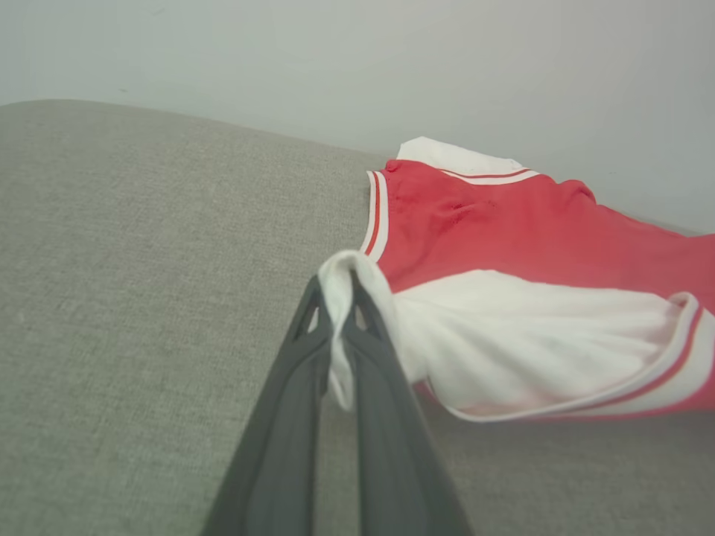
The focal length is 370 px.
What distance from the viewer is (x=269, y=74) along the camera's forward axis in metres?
0.49

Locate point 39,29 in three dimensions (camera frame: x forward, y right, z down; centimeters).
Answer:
(46.3, -43.7, -32.8)

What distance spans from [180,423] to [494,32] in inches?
20.58

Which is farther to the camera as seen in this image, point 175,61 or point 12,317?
point 175,61

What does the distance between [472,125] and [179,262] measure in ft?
1.51

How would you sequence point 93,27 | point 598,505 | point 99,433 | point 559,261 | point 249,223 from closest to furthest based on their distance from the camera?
point 99,433
point 598,505
point 249,223
point 559,261
point 93,27

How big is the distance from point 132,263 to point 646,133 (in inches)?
26.24

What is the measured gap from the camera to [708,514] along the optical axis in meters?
0.17

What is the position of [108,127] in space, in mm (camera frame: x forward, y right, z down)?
(315, -223, -126)

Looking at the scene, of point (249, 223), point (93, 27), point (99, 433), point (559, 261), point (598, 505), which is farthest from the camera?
point (93, 27)

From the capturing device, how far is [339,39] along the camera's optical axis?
0.46 m

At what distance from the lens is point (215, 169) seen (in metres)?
0.29

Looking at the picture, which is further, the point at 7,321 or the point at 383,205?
the point at 383,205

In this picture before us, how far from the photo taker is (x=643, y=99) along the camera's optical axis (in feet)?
1.60

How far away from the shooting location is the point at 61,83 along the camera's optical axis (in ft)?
1.69

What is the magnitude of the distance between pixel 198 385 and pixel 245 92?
1.530 ft

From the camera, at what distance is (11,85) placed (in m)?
0.52

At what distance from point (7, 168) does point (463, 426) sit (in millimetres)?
343

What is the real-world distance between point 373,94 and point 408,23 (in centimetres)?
9.6

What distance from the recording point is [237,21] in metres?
0.45

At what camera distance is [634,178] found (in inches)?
22.52

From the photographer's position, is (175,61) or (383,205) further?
(175,61)

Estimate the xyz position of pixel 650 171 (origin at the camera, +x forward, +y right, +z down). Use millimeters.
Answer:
(562, 462, -152)
